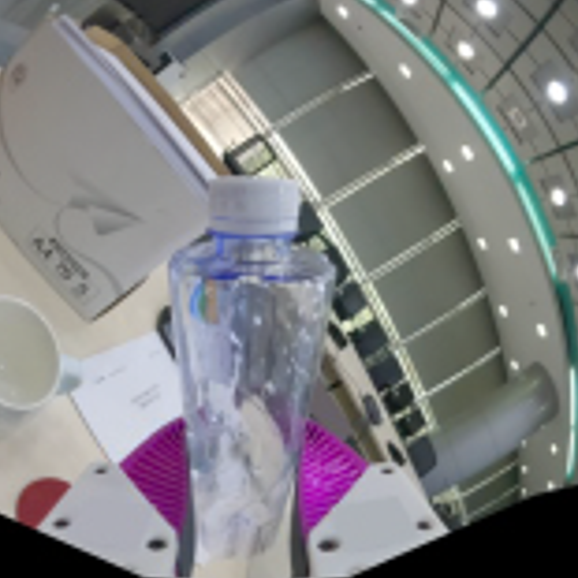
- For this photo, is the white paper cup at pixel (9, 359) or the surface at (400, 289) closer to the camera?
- The white paper cup at pixel (9, 359).
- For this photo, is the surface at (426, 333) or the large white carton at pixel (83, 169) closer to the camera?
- The large white carton at pixel (83, 169).
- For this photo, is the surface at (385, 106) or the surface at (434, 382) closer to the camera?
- The surface at (385, 106).
